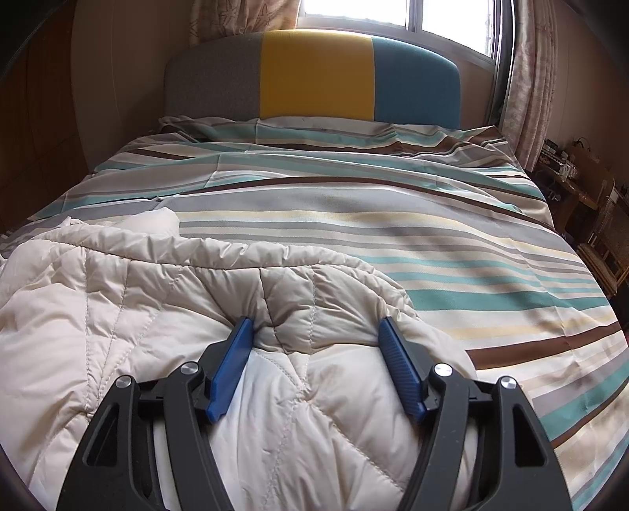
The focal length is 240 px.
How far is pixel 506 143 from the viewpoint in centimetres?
53.9

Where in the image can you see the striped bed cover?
(393, 219)

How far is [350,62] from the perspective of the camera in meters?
0.586

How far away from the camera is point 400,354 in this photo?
0.290 ft

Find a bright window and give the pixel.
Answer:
(393,19)

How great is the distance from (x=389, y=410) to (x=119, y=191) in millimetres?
533

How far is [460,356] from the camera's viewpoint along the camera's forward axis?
0.095m

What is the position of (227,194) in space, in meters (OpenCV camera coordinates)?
(-0.102, -0.079, 0.260)

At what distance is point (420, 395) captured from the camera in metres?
0.067

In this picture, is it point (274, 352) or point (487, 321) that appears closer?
point (274, 352)

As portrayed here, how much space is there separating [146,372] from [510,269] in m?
0.292

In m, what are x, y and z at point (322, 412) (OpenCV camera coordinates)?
(0.003, 0.060, 0.084)

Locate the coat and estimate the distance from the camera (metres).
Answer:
(137, 283), 0.126 metres

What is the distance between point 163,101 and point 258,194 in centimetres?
78.0

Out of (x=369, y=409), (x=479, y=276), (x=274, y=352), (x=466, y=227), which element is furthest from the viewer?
(x=466, y=227)

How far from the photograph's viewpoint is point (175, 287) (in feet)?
0.418

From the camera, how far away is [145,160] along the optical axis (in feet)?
1.483

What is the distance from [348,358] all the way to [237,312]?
6.4 centimetres

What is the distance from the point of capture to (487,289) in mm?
167

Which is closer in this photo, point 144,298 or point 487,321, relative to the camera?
point 144,298
